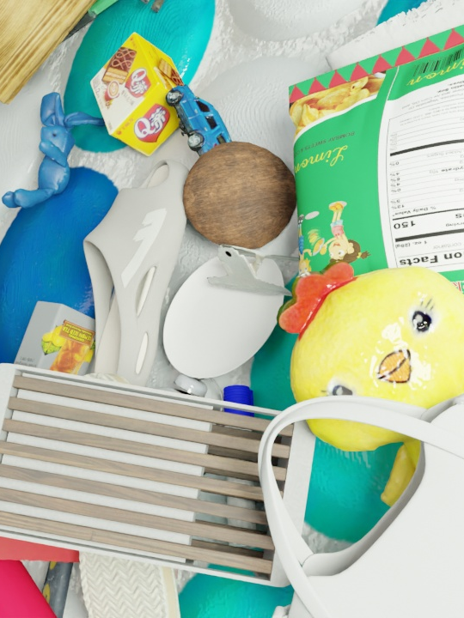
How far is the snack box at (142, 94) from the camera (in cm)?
89.6
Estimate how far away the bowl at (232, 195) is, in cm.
74.0
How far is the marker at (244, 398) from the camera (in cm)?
67.0
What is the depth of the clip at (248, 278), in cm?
70.9
